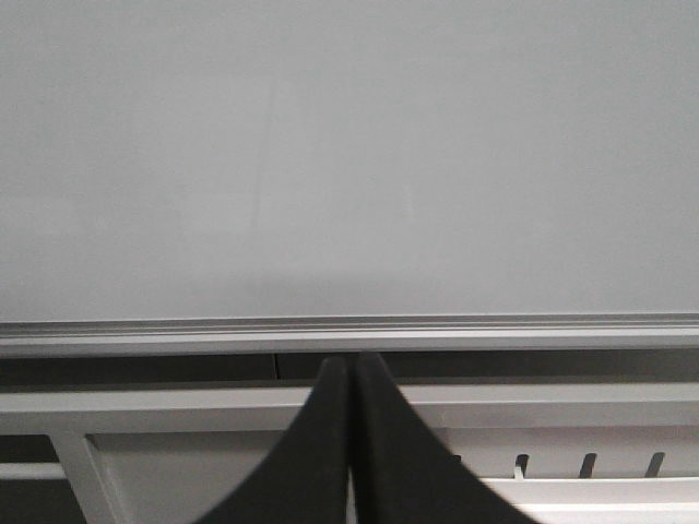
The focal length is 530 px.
how far is the hand from the rail at (437,332) at the finger tips
Answer:
15.1 cm
